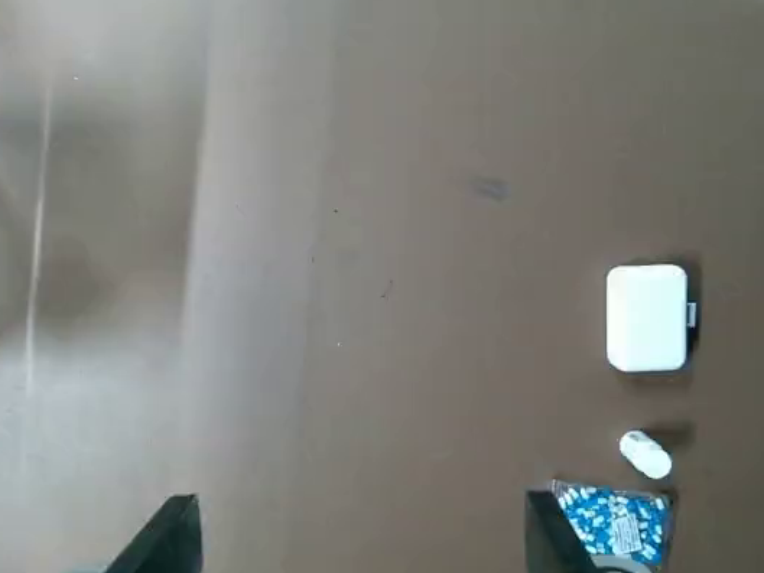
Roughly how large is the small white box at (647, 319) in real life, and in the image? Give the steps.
True size ≈ 10.7 cm
Endpoints: (647, 266), (647, 371)
Size in the image = 371 − 266 = 105 px
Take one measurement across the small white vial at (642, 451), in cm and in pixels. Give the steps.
True size ≈ 6.0 cm
Endpoints: (625, 434), (667, 476)
Size in the image = √((667 − 625)² + (476 − 434)²) = 59 px
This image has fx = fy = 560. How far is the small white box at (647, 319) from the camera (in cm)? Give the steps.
Distance from the camera = focal length × true size ÷ size in the image = 560 × 10.7 ÷ 105 = 57.1 cm
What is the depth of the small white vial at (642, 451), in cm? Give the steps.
Distance from the camera = focal length × true size ÷ size in the image = 560 × 6.0 ÷ 59 = 56.9 cm
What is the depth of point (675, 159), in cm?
57.9
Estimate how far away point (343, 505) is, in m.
0.618
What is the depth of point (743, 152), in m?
0.578
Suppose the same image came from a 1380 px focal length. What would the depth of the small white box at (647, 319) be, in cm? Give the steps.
Distance from the camera = focal length × true size ÷ size in the image = 1380 × 10.7 ÷ 105 = 140.6 cm
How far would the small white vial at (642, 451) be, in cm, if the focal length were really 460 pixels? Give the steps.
Distance from the camera = focal length × true size ÷ size in the image = 460 × 6.0 ÷ 59 = 46.8 cm
